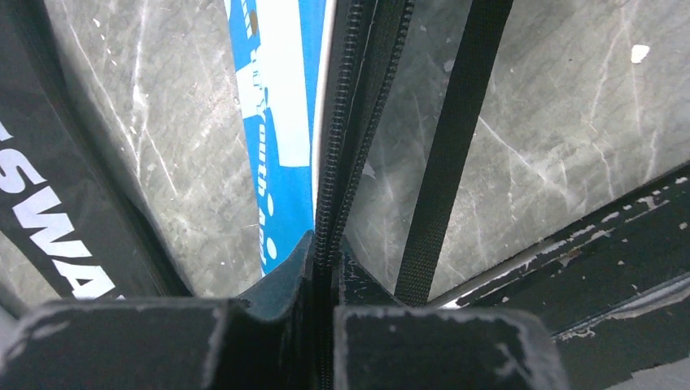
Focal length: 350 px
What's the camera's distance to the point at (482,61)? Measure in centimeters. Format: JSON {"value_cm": 22.1}
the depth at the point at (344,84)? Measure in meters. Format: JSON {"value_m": 0.102}
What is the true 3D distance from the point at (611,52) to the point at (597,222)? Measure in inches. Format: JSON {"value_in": 4.2}
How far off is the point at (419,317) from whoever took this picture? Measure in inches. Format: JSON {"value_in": 1.3}
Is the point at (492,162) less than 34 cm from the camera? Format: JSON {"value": true}
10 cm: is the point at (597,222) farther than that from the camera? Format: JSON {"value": true}
